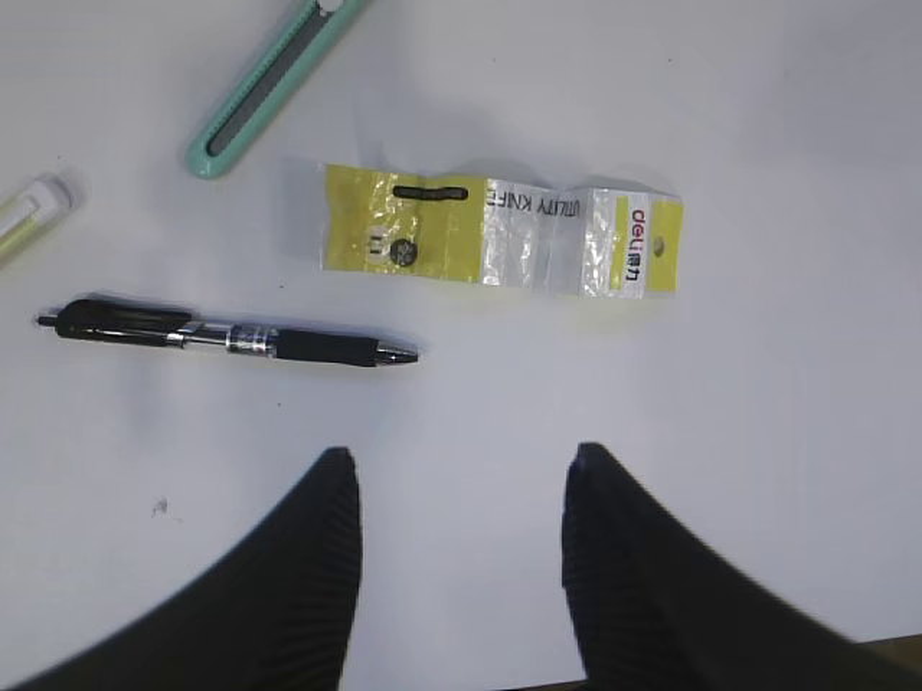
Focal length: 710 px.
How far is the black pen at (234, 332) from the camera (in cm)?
27.9
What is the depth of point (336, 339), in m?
0.270
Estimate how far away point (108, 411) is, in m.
0.283
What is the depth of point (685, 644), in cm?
6.6
